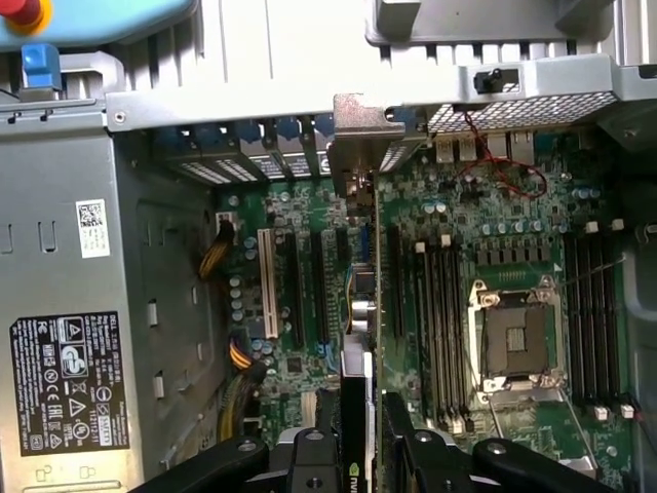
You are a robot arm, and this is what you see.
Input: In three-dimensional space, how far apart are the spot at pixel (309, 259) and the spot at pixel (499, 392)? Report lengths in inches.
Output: Estimated: 7.4 in.
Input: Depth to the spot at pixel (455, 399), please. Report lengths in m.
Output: That's 0.327 m.
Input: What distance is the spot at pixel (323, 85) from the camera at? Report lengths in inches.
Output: Looks like 6.9 in.
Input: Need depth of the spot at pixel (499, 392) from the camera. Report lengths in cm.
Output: Around 32.4 cm.
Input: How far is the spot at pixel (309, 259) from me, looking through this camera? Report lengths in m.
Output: 0.328 m, roughly.
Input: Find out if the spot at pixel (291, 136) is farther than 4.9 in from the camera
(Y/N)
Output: Y
